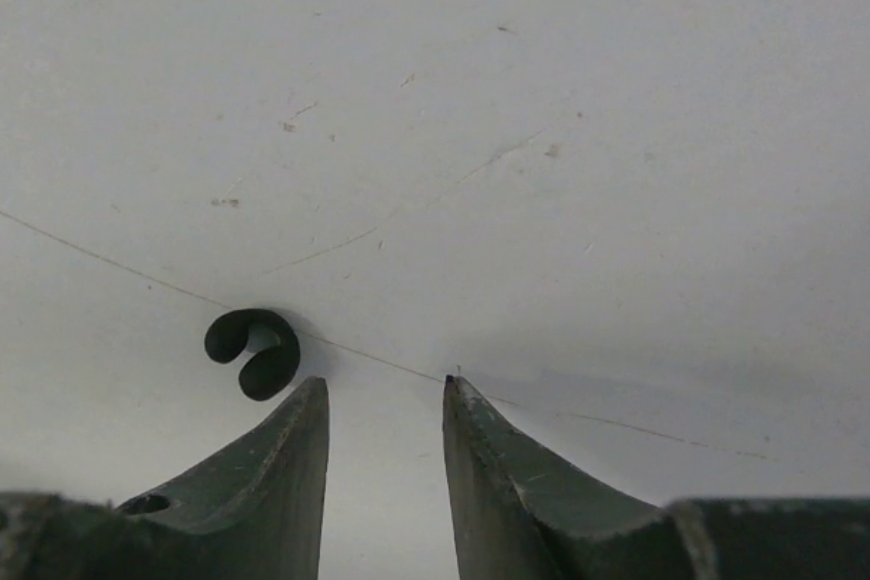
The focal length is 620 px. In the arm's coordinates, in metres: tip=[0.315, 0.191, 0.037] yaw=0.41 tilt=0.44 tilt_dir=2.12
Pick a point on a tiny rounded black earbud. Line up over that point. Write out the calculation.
Tiny rounded black earbud: at (269, 370)
Where the gripper would land: (391, 336)
Offset right in the image ≈ -0.033 m
Offset up in the image ≈ -0.008 m
Image right, in the arm's axes = (cos(yaw), sin(yaw)) = (cos(0.41), sin(0.41)) = (0.917, 0.399)
Image up, in the arm's axes = (-sin(yaw), cos(yaw)) = (-0.399, 0.917)
Move = offset right * image right + offset up * image up = -0.033 * (0.917, 0.399) + (-0.008) * (-0.399, 0.917) = (-0.027, -0.021) m
New position = tip + move = (0.315, 0.191) + (-0.027, -0.021) = (0.288, 0.170) m
Length of the move = sqrt((-0.027)^2 + (-0.021)^2) = 0.034 m
Lined up already (within 0.02 m)? 0.034 >= 0.02, so no
